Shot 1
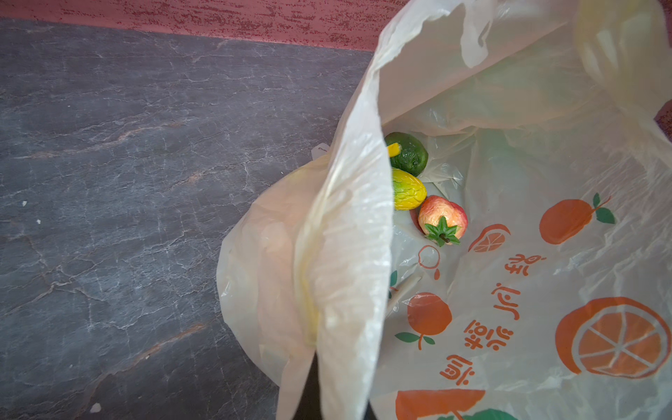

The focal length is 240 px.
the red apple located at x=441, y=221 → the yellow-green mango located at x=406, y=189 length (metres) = 0.056
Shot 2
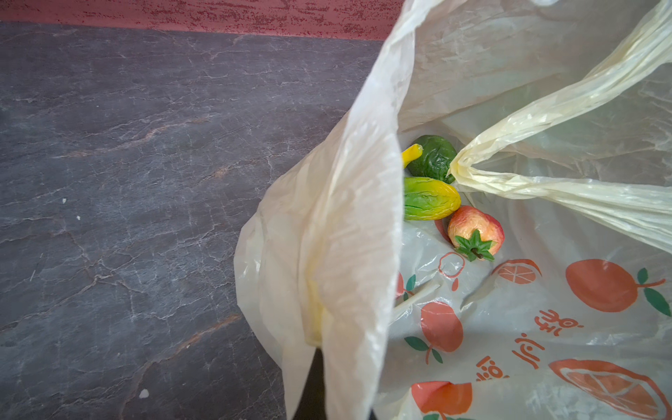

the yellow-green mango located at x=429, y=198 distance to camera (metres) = 0.273
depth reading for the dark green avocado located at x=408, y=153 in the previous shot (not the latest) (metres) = 0.313
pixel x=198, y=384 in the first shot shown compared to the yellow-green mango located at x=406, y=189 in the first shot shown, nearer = pixel x=198, y=384 in the first shot shown
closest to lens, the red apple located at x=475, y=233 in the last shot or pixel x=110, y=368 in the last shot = pixel x=110, y=368 in the last shot
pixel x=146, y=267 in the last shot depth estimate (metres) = 0.231
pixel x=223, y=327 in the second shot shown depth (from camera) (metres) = 0.215
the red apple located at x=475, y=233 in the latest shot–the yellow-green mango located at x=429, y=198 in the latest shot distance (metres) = 0.060
